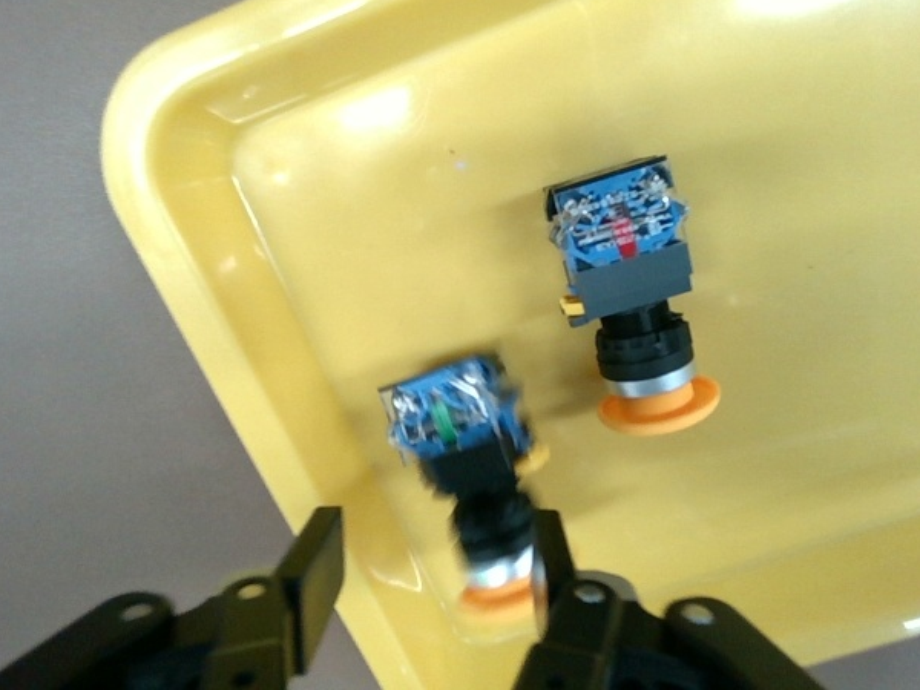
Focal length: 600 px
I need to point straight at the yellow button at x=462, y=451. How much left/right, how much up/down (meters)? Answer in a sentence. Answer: Pointing the fingers straight at the yellow button at x=462, y=451 calls for a shift of 0.006m right and 0.017m up.
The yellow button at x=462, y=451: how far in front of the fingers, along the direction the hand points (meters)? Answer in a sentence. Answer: The forward offset of the yellow button at x=462, y=451 from the gripper's fingertips along the approach axis is 0.024m.
